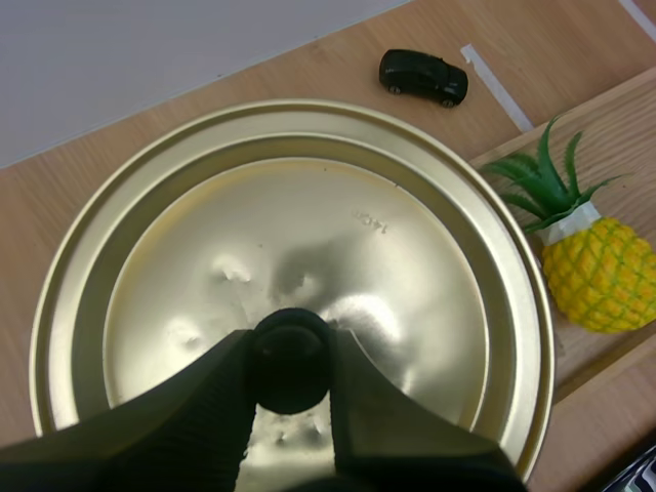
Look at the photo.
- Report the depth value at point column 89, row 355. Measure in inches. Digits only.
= 5.8
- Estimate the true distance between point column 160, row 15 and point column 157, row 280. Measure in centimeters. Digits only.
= 24.7
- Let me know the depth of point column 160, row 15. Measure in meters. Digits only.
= 0.301
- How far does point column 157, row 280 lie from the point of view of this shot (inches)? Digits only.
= 6.1
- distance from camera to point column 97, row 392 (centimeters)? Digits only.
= 14.6
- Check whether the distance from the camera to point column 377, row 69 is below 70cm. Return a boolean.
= True
